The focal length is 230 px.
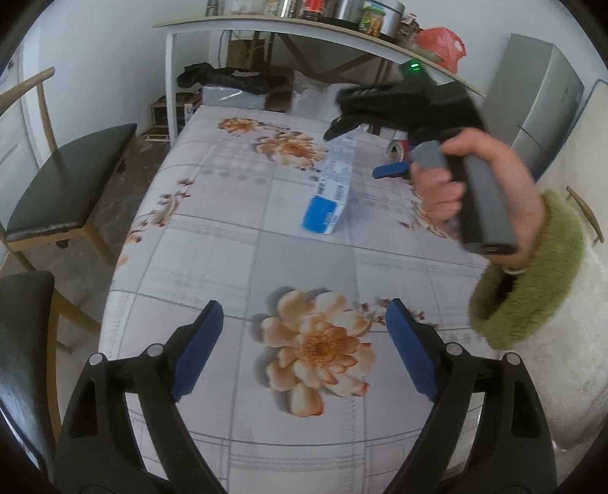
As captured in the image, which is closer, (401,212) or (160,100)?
(401,212)

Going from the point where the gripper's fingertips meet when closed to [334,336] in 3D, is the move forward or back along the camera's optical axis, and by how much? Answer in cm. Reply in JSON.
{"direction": "forward", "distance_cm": 5.4}

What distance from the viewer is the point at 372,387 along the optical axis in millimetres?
159

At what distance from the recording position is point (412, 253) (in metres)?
0.270

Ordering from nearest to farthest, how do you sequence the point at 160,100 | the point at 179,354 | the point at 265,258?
the point at 179,354 → the point at 265,258 → the point at 160,100

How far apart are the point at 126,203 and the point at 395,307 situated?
1157 millimetres

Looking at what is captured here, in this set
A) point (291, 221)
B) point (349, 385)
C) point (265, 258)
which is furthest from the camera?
point (291, 221)

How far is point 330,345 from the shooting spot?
179 millimetres

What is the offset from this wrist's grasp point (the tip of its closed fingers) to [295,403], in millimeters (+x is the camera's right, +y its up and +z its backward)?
(-7, -84, -12)

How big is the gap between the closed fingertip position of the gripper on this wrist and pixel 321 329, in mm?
70

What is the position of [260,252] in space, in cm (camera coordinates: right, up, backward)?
(-4.4, -1.0, -22.3)

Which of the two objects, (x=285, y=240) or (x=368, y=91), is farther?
(x=285, y=240)

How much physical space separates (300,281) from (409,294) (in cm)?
11.9

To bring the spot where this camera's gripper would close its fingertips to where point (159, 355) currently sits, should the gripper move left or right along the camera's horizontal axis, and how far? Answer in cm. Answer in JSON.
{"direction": "left", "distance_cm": 5.2}

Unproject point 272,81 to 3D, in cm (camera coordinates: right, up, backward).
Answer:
(-14.7, 71.2, -85.3)

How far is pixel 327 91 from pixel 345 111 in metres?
1.108

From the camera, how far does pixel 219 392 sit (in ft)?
0.441

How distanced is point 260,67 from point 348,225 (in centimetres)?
167.5

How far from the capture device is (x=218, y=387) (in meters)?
0.137

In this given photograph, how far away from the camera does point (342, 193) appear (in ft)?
0.780

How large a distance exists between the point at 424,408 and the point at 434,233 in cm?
24.2

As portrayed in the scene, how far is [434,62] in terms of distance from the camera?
1.659 ft

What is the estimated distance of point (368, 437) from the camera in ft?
0.424

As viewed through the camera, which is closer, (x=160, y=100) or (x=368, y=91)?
(x=368, y=91)

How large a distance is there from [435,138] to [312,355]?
20.8 centimetres

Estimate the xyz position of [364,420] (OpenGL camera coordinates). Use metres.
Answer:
(0.047, -0.140, -0.140)

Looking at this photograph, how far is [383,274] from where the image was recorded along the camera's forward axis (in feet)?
0.784
